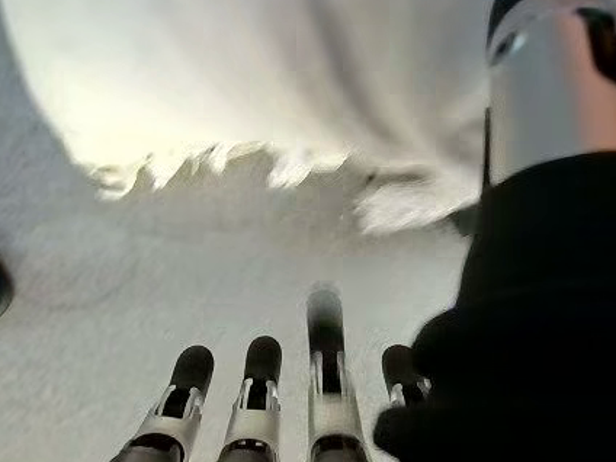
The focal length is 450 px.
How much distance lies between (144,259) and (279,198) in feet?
0.43

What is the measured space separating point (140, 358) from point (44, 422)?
3.63 inches

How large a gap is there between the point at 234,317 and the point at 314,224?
11.6cm

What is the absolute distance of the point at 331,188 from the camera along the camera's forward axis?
426mm

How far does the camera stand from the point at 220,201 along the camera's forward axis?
39.2 cm

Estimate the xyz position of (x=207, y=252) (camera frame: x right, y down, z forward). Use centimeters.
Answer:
(-8.9, 1.9, 39.5)

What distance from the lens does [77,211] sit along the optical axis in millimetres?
356

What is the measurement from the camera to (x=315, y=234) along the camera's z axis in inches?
16.83

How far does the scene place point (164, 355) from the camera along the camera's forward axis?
1.302 feet

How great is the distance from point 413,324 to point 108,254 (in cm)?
31.1

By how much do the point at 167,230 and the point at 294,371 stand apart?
18.6cm

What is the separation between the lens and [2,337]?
0.35 metres

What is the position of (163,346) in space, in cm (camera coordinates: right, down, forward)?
(-12.9, 10.4, 39.5)

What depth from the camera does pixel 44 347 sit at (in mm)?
362

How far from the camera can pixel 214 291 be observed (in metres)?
0.40

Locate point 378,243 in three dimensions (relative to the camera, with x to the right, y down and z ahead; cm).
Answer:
(7.2, 1.3, 44.9)

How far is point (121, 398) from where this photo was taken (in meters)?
0.39

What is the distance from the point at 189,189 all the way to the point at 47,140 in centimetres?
11.2
